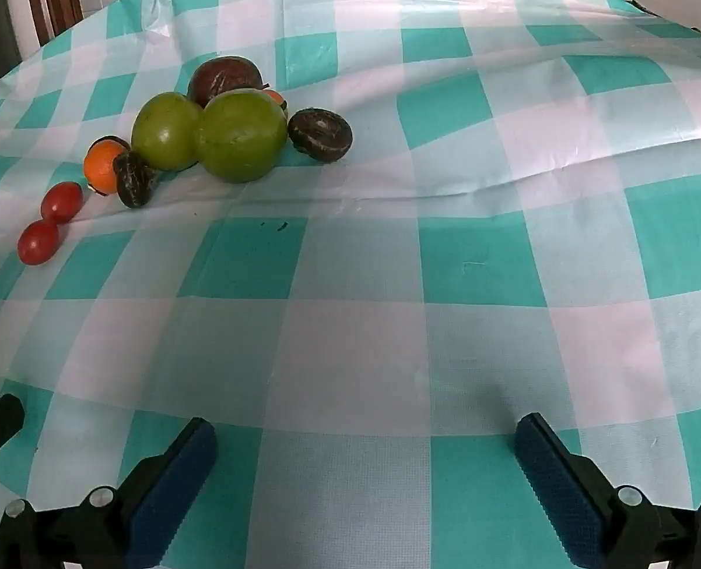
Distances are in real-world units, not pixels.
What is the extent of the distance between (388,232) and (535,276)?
0.072 m

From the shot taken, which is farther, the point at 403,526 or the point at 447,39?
the point at 447,39

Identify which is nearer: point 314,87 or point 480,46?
point 480,46

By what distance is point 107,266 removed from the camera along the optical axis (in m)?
0.174

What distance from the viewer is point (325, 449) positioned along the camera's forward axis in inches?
4.16

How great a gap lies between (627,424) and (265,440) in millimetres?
135

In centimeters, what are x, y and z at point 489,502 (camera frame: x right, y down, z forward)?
(4.3, 6.6, 9.0)

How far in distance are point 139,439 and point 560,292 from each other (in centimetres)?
18.4

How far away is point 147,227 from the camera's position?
193mm

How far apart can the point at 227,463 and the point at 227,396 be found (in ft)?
0.083

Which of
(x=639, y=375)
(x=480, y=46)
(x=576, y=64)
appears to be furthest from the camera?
(x=480, y=46)

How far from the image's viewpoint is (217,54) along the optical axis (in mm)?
269

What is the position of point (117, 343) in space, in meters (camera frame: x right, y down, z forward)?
(-0.107, 0.024, 0.138)

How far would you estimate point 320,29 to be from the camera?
26.0cm

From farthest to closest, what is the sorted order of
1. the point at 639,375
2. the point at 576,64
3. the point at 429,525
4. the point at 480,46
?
1. the point at 480,46
2. the point at 576,64
3. the point at 639,375
4. the point at 429,525

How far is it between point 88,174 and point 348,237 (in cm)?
20.8

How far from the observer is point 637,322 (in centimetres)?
12.4

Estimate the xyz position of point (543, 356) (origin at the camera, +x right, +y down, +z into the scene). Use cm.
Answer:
(7.5, 2.6, 12.3)

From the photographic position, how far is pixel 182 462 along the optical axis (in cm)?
8.2

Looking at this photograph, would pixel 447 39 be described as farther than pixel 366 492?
Yes

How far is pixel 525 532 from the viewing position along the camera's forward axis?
8.2 cm

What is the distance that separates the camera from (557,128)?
5.97 inches

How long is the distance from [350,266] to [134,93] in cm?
31.8
